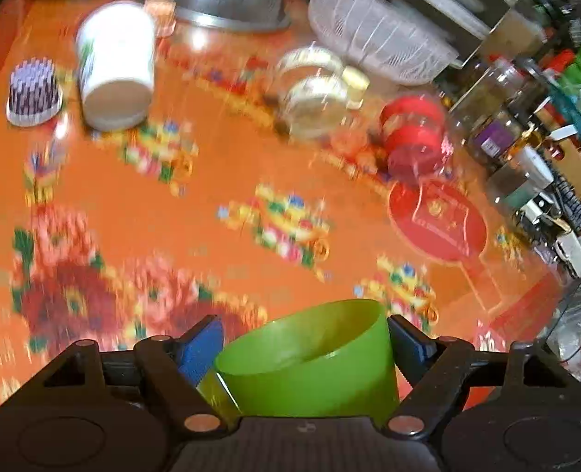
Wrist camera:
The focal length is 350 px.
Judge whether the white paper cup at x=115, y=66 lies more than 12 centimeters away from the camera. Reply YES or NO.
YES

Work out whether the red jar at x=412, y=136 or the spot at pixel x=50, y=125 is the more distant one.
The red jar at x=412, y=136

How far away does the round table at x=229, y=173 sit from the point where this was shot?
25.5 centimeters

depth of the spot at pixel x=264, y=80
34.8 centimeters

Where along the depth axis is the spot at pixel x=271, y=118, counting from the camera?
31.4 centimeters

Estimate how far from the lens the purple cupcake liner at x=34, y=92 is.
18.3 centimeters

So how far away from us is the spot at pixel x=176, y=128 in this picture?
25.7 centimeters

